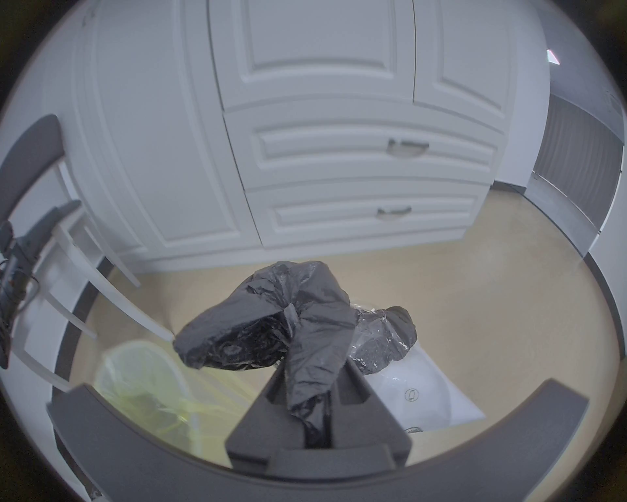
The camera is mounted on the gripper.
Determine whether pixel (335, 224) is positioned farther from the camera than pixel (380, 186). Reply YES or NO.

YES.

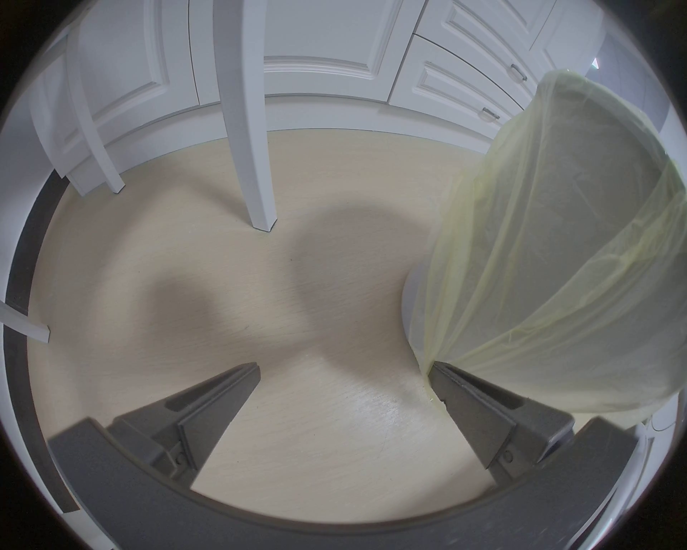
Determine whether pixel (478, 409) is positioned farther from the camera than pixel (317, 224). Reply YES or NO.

NO.

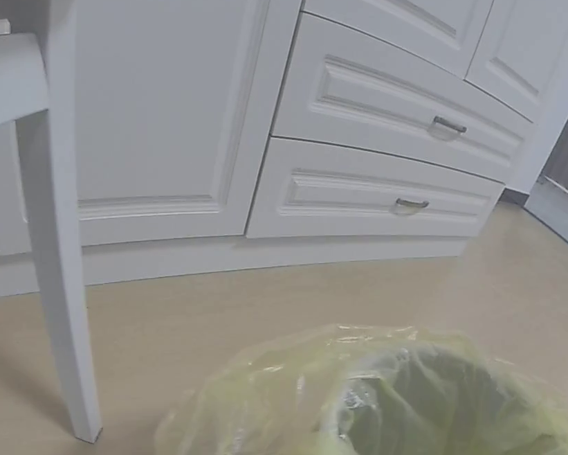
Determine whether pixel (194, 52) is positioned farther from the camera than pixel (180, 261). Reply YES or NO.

NO.

